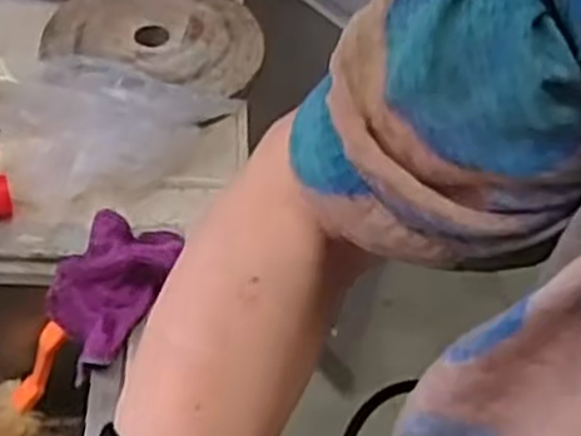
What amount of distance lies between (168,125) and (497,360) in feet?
1.577

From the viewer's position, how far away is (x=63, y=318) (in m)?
0.670

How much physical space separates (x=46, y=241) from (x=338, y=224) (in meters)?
0.422

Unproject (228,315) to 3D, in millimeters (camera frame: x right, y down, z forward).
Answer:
(-23, 35, 342)

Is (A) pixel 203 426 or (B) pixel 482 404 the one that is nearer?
(B) pixel 482 404

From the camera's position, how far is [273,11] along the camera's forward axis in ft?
4.126

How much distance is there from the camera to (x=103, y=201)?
72.8cm

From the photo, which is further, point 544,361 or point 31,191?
point 31,191

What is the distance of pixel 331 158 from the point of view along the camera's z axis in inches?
12.94

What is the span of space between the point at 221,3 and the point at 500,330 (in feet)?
2.261

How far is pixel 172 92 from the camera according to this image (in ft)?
2.580

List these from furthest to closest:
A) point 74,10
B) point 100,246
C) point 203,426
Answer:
point 74,10, point 100,246, point 203,426

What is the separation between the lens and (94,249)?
666 millimetres

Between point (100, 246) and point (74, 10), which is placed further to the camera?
point (74, 10)

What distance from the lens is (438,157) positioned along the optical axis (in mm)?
300

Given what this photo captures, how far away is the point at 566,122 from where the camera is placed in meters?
0.279

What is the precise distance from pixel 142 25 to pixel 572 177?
0.642 m

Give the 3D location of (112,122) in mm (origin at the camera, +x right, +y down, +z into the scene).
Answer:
(-143, -76, 714)

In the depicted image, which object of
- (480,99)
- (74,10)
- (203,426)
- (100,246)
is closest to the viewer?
(480,99)

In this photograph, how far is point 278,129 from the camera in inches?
14.20

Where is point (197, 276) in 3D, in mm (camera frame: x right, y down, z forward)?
(-36, 22, 352)

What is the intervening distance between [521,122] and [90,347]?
0.425 m

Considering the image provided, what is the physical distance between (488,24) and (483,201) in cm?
5.8
